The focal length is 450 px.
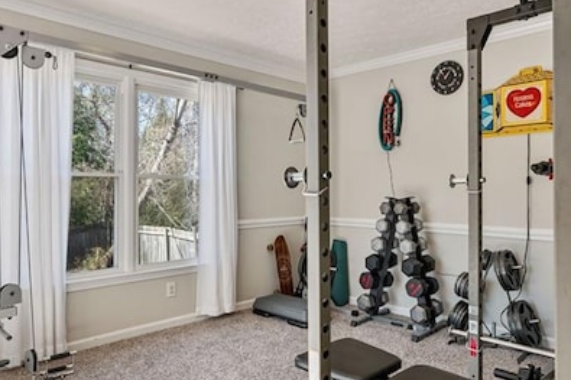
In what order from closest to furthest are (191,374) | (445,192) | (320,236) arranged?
(320,236), (191,374), (445,192)

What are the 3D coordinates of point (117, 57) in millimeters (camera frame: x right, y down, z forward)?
(-1119, -897, 3021)

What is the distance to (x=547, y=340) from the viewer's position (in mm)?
3378

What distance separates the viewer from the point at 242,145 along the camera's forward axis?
174 inches

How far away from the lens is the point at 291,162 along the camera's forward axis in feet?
15.9

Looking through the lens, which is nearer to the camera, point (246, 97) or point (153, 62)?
point (153, 62)

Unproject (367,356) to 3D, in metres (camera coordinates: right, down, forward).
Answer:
(0.38, 0.75, 2.02)

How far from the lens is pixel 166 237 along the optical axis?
4028 millimetres

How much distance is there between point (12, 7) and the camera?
3.06 metres

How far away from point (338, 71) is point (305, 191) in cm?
380

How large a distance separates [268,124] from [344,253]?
1.58 meters

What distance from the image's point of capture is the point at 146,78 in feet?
12.5

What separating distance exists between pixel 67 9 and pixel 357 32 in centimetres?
223

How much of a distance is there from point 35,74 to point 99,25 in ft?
2.18

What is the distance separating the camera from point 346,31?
366 cm

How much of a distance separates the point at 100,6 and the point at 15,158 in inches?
47.3

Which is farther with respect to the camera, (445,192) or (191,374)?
(445,192)

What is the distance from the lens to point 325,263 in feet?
4.24

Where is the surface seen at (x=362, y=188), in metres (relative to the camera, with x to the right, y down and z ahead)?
(0.81, -0.02, 4.63)

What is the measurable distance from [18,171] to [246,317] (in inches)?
88.1

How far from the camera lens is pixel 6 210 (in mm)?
2986

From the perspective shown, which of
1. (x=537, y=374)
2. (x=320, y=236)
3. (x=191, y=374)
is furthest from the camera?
(x=191, y=374)

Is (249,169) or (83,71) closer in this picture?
(83,71)
